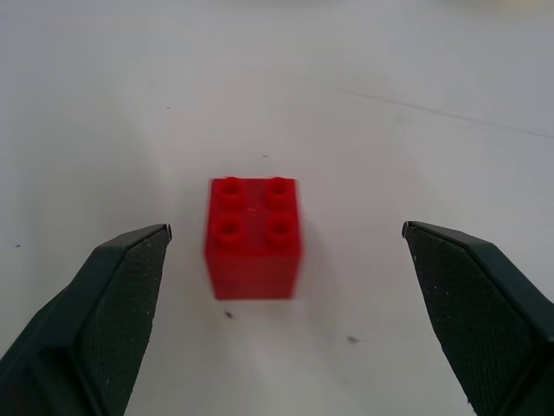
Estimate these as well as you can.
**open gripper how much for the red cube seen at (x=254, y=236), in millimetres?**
31 millimetres

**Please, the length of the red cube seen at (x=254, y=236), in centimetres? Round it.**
5 centimetres

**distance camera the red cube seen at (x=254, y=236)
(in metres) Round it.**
0.11 metres

